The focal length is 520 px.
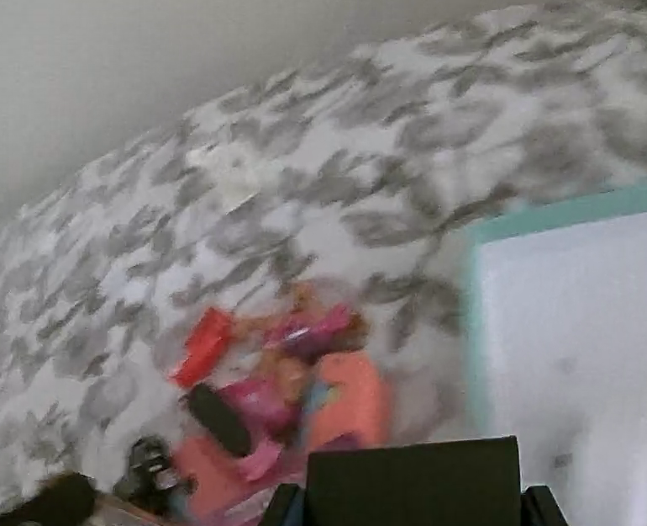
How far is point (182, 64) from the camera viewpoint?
1.788ft

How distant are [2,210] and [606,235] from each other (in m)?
0.922

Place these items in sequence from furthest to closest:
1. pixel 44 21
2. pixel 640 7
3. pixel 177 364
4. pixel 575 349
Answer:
pixel 44 21 → pixel 640 7 → pixel 177 364 → pixel 575 349

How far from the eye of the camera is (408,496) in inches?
3.95

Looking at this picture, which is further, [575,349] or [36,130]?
[36,130]

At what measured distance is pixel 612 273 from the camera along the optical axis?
205 millimetres

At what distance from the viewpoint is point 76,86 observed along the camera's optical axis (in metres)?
0.588

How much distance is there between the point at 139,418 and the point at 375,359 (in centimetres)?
16.6

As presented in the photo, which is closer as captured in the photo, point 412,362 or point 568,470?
point 568,470

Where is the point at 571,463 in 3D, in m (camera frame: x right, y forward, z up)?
(0.094, 0.169, -0.074)

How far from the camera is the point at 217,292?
336 millimetres

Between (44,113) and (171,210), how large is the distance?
1.199ft

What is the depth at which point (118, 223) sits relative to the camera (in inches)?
19.04

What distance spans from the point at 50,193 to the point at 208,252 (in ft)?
1.527

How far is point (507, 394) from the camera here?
199 mm

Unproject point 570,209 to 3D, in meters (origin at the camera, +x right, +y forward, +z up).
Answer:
(0.106, 0.208, 0.026)

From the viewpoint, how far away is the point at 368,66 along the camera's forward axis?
422 millimetres

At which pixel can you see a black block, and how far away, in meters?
(412, 522), 0.097 meters
